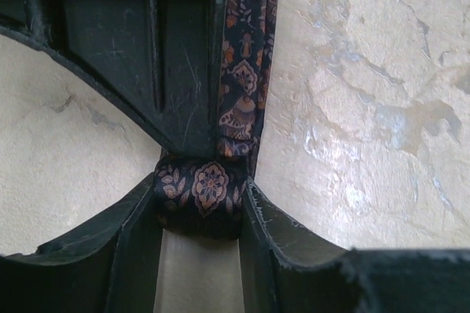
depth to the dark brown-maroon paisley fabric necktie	128mm
